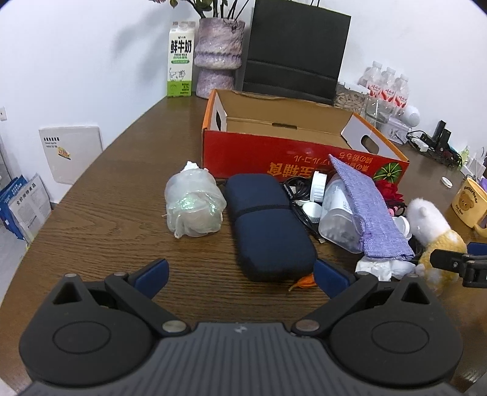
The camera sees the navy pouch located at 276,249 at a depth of 20 cm.
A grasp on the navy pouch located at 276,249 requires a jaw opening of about 7 cm.
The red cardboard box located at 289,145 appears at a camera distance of 27 cm.
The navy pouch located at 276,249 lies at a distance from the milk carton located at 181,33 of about 61 cm.
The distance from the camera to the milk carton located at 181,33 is 48 cm.
